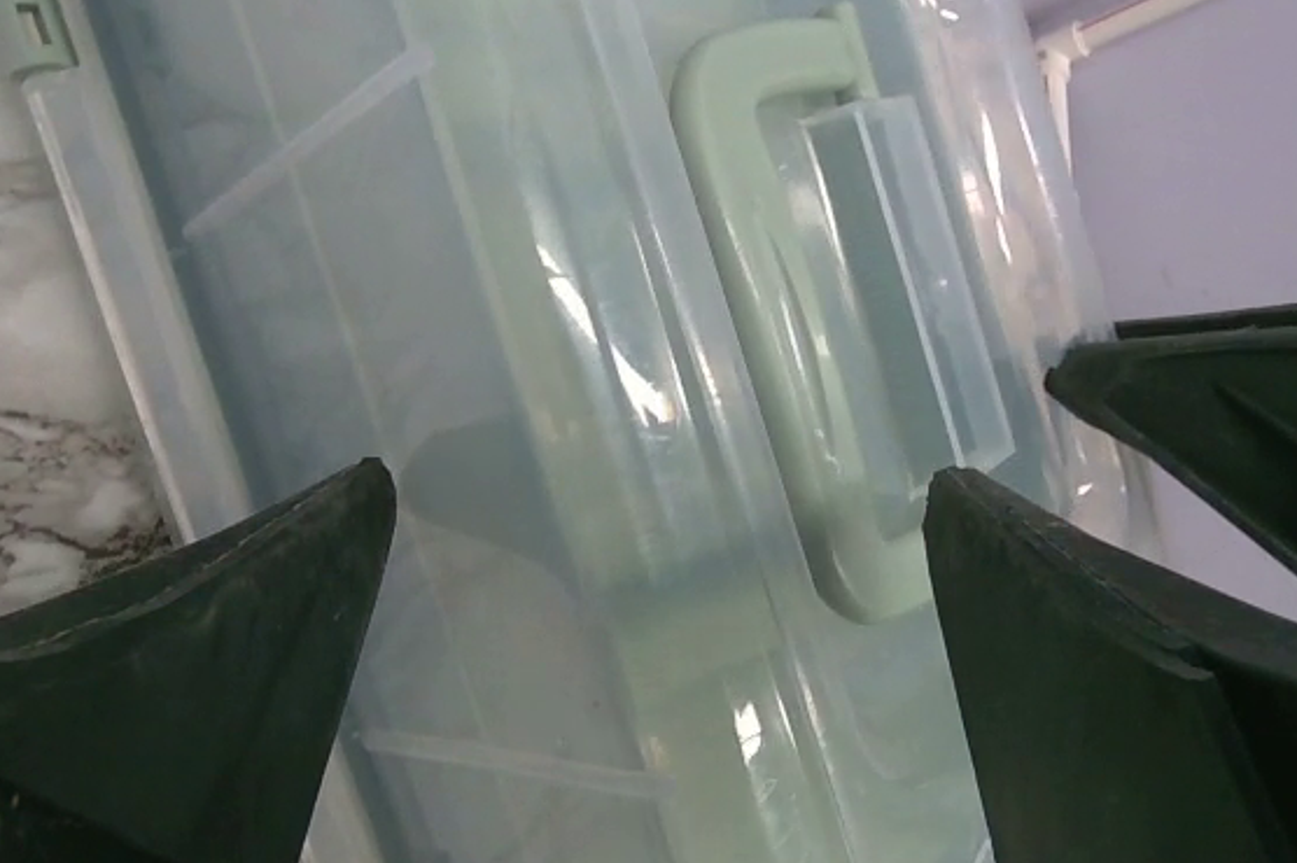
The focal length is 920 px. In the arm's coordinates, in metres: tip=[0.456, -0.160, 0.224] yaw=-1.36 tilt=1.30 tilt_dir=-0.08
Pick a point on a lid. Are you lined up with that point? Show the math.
Lid: at (535, 388)
Where the gripper would land if lowered straight down: (662, 490)
Gap right in the picture ~ -0.026 m
Gap up in the picture ~ 0.012 m
Picture right, in the arm's axes = (cos(yaw), sin(yaw)) = (cos(-1.36), sin(-1.36)) = (0.209, -0.978)
Picture up, in the arm's axes = (-sin(yaw), cos(yaw)) = (0.978, 0.209)
Move = gap right * picture right + gap up * picture up = -0.026 * (0.209, -0.978) + 0.012 * (0.978, 0.209) = (0.006, 0.028) m
New position = tip + move = (0.456, -0.160) + (0.006, 0.028) = (0.462, -0.132) m
Length of the move = sqrt(0.006**2 + 0.028**2) = 0.029 m
Lined up (within 0.02 m)? 0.029 >= 0.02, so no
